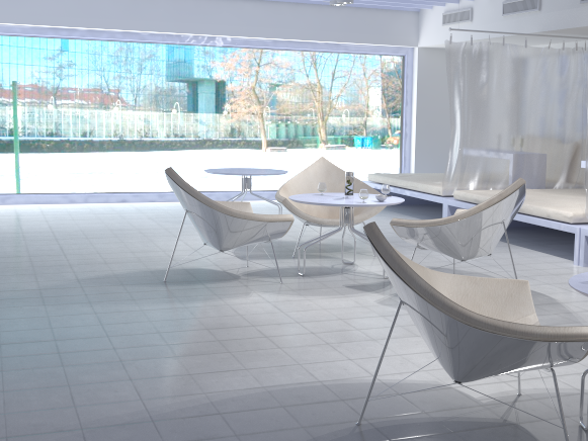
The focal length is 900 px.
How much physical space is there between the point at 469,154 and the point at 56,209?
4.49 meters

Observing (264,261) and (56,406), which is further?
(264,261)

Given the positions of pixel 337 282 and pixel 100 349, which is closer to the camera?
pixel 100 349

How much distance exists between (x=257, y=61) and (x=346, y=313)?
8160mm

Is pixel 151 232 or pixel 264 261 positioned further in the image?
pixel 151 232

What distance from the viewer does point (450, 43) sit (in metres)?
8.67

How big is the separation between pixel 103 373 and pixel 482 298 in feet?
5.44

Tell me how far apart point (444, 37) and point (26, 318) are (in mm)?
7310

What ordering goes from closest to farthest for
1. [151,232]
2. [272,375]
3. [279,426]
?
1. [279,426]
2. [272,375]
3. [151,232]

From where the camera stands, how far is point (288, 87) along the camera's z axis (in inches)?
511

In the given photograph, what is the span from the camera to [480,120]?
8.87 meters

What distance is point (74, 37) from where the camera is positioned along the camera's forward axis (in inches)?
410

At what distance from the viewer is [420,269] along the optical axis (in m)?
3.60

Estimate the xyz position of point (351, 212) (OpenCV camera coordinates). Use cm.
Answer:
(41, -5, 634)

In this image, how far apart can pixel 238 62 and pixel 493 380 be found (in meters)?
9.44

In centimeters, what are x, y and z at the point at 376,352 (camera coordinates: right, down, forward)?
(40, 64, 432)

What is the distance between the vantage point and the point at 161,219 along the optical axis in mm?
9248

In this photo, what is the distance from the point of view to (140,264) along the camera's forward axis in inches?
262

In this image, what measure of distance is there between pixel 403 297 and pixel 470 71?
6.03 meters

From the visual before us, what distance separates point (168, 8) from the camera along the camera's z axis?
10548 millimetres

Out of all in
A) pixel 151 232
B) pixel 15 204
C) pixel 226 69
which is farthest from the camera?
pixel 226 69

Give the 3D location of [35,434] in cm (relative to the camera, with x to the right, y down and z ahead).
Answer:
(-90, 75, 325)

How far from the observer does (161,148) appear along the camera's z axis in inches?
493
